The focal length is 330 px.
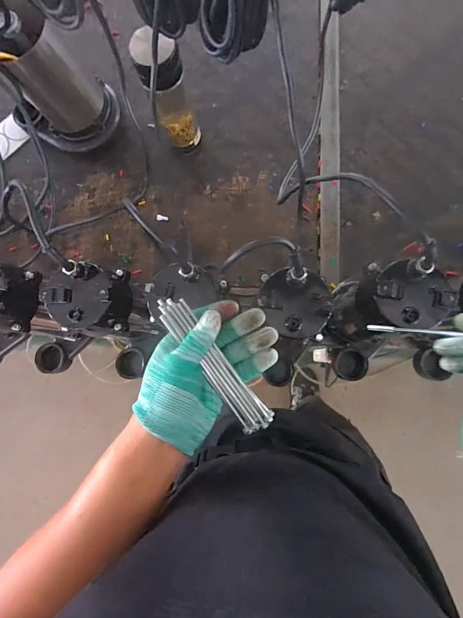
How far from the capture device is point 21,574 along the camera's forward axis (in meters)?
0.290

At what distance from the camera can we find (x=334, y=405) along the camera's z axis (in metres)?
1.348

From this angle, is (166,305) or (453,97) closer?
(166,305)

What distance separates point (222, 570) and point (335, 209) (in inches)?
23.08

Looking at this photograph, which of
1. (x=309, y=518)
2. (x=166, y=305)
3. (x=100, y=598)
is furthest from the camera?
(x=166, y=305)

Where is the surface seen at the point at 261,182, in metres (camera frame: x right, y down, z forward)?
(0.060, -0.247, 0.642)

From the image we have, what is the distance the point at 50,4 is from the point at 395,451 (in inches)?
57.79

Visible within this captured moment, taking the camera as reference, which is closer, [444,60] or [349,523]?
[349,523]

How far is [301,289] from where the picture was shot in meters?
0.384

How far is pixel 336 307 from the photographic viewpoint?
0.568m

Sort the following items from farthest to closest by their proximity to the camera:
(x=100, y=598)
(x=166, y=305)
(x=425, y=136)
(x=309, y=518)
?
(x=425, y=136), (x=166, y=305), (x=309, y=518), (x=100, y=598)

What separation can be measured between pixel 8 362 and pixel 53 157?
4.289ft

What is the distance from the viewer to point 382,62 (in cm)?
66.8

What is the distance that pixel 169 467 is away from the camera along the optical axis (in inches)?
12.11

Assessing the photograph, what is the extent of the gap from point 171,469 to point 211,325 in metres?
0.141

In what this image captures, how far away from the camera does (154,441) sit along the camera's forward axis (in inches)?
11.73

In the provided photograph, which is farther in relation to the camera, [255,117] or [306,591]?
[255,117]

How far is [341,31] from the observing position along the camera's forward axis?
674 mm

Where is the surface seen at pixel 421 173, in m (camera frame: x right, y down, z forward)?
(0.359, -0.256, 0.617)

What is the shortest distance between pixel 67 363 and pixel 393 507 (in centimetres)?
54.7

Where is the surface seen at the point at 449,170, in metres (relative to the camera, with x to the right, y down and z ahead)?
(0.402, -0.256, 0.603)

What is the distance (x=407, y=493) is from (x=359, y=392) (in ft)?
1.233

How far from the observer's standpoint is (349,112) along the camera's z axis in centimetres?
64.8
